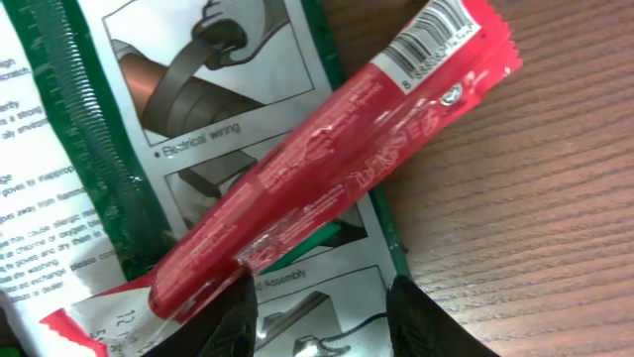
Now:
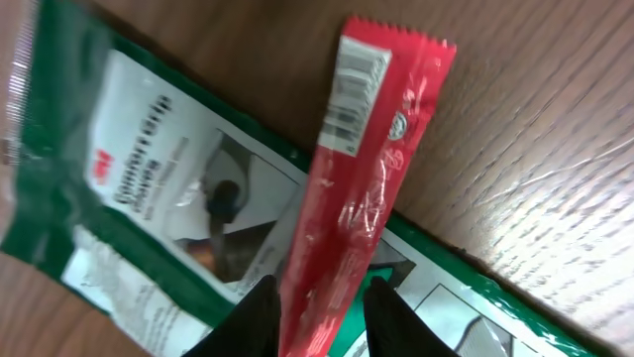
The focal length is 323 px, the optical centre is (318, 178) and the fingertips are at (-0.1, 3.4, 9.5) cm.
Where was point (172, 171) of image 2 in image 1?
out of view
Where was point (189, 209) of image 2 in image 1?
[166, 16]
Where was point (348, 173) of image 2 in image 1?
[390, 105]
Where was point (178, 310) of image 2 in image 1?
[42, 121]
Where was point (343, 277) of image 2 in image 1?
[313, 211]
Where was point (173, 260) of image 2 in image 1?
[90, 57]
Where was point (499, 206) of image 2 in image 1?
[459, 230]
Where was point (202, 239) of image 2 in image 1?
[156, 62]
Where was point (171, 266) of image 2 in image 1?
[80, 62]
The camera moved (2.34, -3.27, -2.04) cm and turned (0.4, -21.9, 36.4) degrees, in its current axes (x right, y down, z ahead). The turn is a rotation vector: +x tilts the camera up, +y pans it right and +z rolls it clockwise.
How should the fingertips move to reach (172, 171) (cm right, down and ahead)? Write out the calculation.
Same point in image 1: out of view, so can't triangulate
Depth by eye ≈ 12.1 cm
Right of the camera = (x − centre x) × depth ÷ focal length = (172 − 318) × 12.1 ÷ 323 = -5.5 cm
Down from the camera = (y − centre y) × depth ÷ focal length = (171 − 178) × 12.1 ÷ 323 = -0.3 cm
From the fingertips = (right, down, depth) − fingertips = (-5.5, -0.3, 12.1) − (-0.1, 3.4, 9.5) = (-5.4, -3.7, 2.6) cm
Between the fingers? no
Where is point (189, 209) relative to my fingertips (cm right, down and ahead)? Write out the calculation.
Same point in image 1: (166, 16)
Lens distortion: small
With the camera's turn undone = (166, 16) rotated by (-0.4, 21.9, -36.4) degrees = (238, 110)
Shift in y = 110 − 209 = -99 px
Pixels from centre = 110 − 178 = -68 px
Depth = (focal length × move down − pixels from centre × move ahead) ÷ shift = (323 × (-3.27) − (-68) × (-2.04)) ÷ (-99) = (-1056.21 − 138.72) ÷ (-99) = -1194.93 ÷ (-99) = 12.1 cm
Right of the camera = (x − centre x) × depth ÷ focal length = (189 − 318) × 12.1 ÷ 323 = -4.8 cm
Down from the camera = (y − centre y) × depth ÷ focal length = (209 − 178) × 12.1 ÷ 323 = 1.2 cm
From the fingertips = (right, down, depth) − fingertips = (-4.8, 1.2, 12.1) − (-0.1, 3.4, 9.5) = (-4.7, -2.2, 2.6) cm
Between the fingers? no
